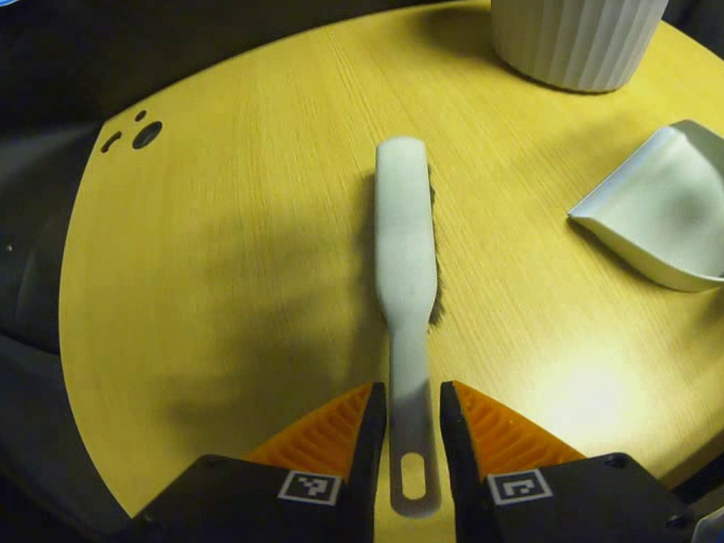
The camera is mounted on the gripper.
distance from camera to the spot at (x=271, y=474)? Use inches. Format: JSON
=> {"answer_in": 2.9}
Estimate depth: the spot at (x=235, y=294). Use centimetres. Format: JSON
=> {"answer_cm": 24.0}
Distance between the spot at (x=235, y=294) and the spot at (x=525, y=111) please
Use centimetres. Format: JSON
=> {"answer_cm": 28.6}
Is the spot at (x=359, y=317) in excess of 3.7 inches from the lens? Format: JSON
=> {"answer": true}
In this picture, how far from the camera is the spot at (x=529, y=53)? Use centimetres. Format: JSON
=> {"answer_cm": 22.0}
